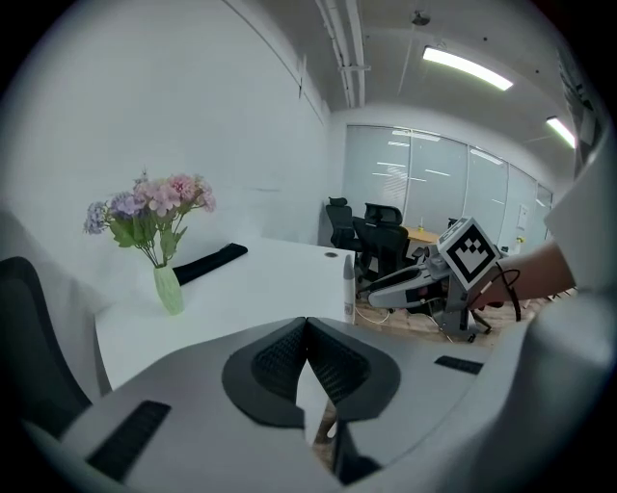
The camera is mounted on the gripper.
Input: So how far away from us is the spot at (386, 189) in this picture in centimetres? Tell me briefly.
Output: It's about 198.9 cm away.
Input: Tell me which of the spot at (232, 304) and the spot at (302, 334) is more distant from the lens. Tell me briefly.
Output: The spot at (232, 304).
Input: Tell me the distance from the viewpoint to the spot at (379, 197). Give it in centimetres. Tell me briefly.
Output: About 206.1 cm from the camera.
